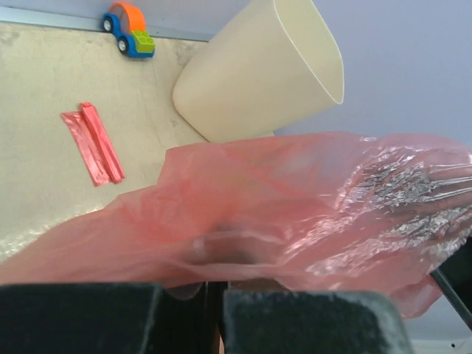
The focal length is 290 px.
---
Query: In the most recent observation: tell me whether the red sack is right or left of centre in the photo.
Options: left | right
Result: right
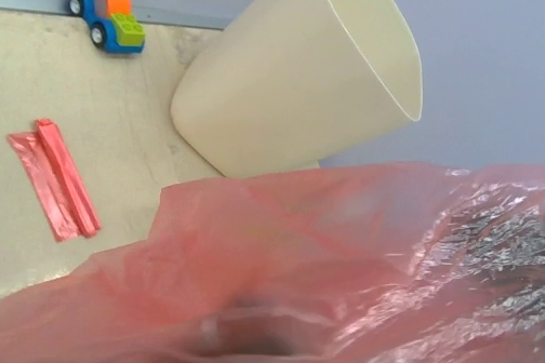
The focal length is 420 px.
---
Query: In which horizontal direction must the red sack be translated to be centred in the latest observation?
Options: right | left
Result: left
